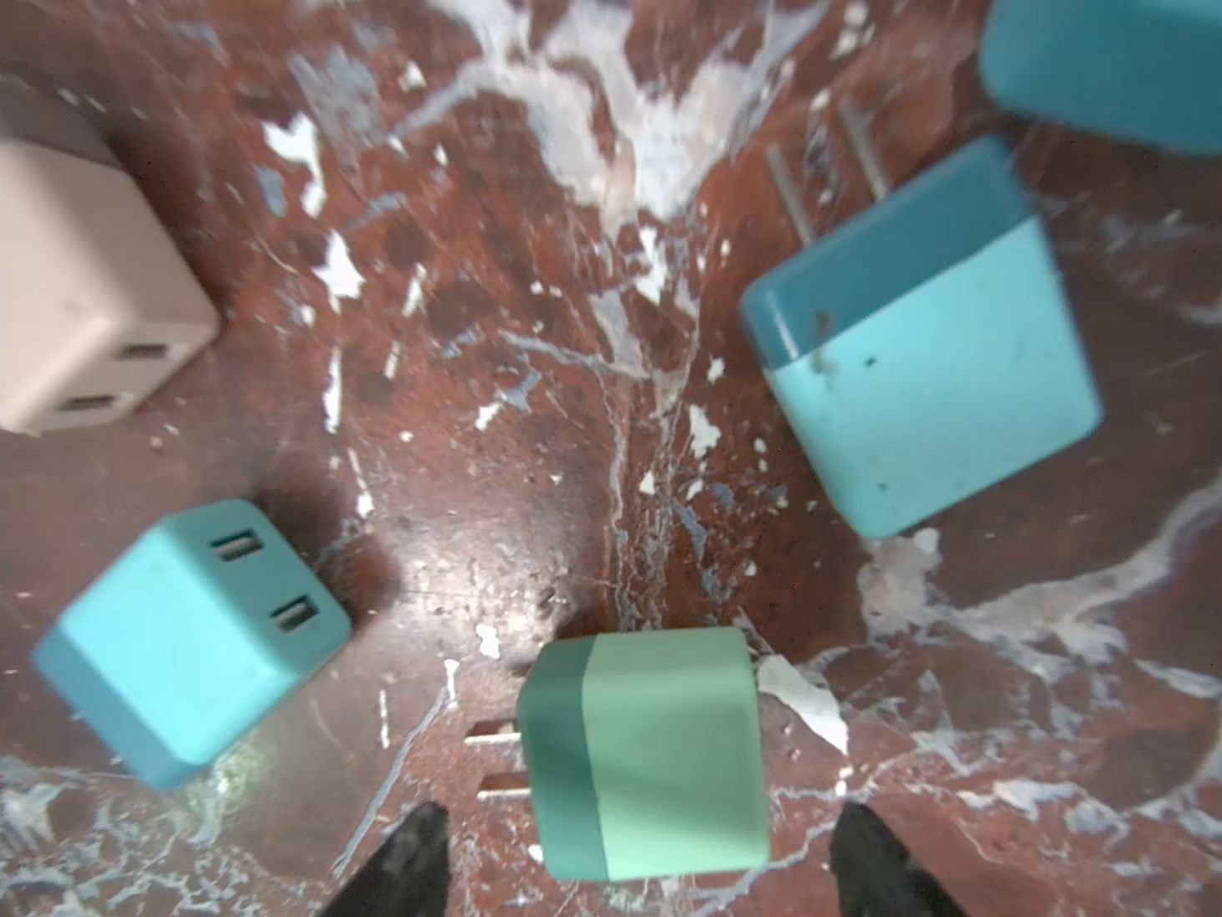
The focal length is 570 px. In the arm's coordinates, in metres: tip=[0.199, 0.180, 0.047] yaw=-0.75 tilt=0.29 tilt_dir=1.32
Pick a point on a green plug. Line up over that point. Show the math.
Green plug: at (660, 756)
Spot straight below the gripper: (638, 771)
Gap right in the picture ≈ 0.004 m
Gap up in the picture ≈ 0.003 m
Picture right, in the arm's axes = (cos(yaw), sin(yaw)) = (cos(-0.75), sin(-0.75)) = (0.732, -0.682)
Picture up, in the arm's axes = (-sin(yaw), cos(yaw)) = (0.682, 0.732)
Move = gap right × picture right + gap up × picture up = 0.004 × (0.732, -0.682) + 0.003 × (0.682, 0.732) = (0.005, -0.001) m
Target = tip + move = (0.199, 0.180) + (0.005, -0.001) = (0.204, 0.179) m
Distance to move = √(0.005² + (-0.001)²) = 0.005 m
Lined up already (within 0.02 m)? 0.005 < 0.02, so yes
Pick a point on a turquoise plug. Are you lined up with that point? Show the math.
Turquoise plug: at (192, 643)
Spot straight below the gripper: (638, 771)
Gap right in the picture ≈ -0.088 m
Gap up in the picture ≈ 0.020 m
Picture right, in the arm's axes = (cos(yaw), sin(yaw)) = (cos(-0.75), sin(-0.75)) = (0.732, -0.682)
Picture up, in the arm's axes = (-sin(yaw), cos(yaw)) = (0.682, 0.732)
Move = gap right × picture right + gap up × picture up = -0.088 × (0.732, -0.682) + 0.020 × (0.682, 0.732) = (-0.051, 0.075) m
Target = tip + move = (0.199, 0.180) + (-0.051, 0.075) = (0.148, 0.255) m
Distance to move = √((-0.051)² + 0.075²) = 0.091 m
Lined up (within 0.02 m)? 0.091 ≥ 0.02, so no
